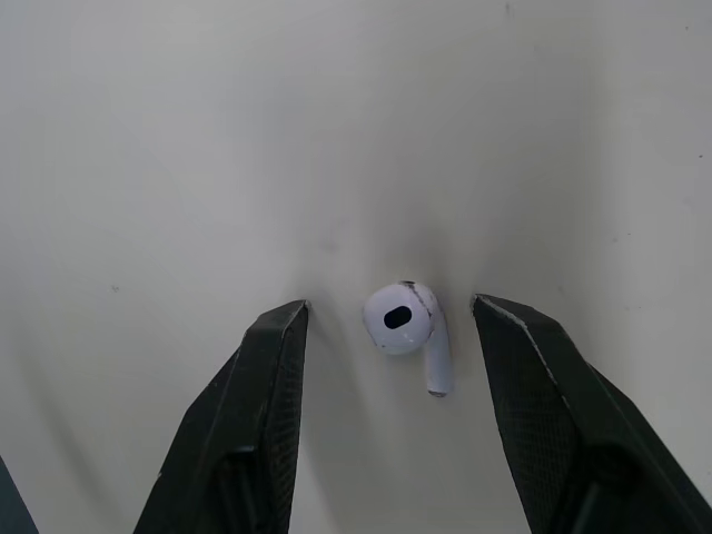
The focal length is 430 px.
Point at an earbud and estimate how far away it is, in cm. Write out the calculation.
Location: (404, 317)
Edges: (389, 353), (446, 325)
Size in pixels = sqrt((446 - 389)**2 + (353 - 325)**2) = 64 px
True size ~ 1.5 cm
Distance from the camera = focal length * true size / size in pixels = 430 * 1.5 / 64 = 10.1 cm
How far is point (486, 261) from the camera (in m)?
0.100
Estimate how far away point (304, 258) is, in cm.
10.2
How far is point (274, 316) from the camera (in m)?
0.090
